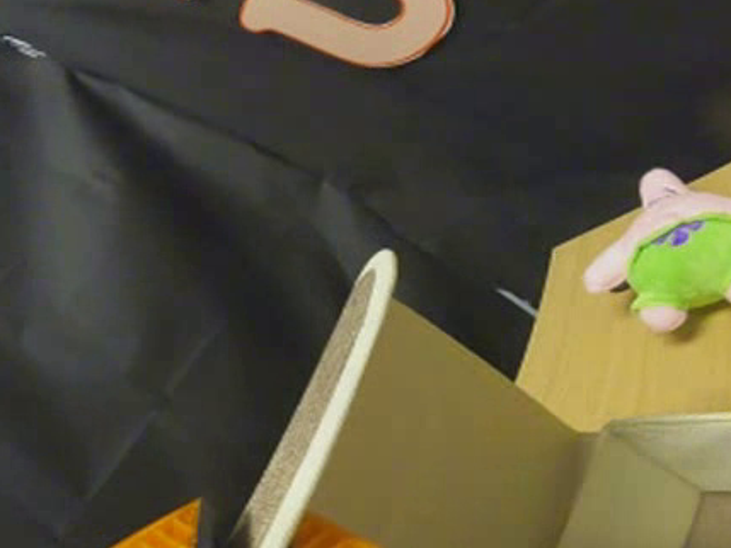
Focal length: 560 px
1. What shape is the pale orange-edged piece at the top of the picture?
It is curved like a hook or a letter U.
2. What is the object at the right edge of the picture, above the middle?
A pink and green plush toy
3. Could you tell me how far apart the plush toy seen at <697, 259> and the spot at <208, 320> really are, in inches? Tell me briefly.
They're about 25.7 inches apart.
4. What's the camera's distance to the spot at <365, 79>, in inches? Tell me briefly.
It's about 30.5 inches away.
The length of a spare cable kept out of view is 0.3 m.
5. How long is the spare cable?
0.3 m
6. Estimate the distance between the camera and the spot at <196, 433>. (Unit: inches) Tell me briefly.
Maybe 28.6 inches.
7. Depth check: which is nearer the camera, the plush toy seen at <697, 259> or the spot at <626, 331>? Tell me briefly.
The plush toy seen at <697, 259> is closest.
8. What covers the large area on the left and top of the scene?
Black, wrinkled sheet material
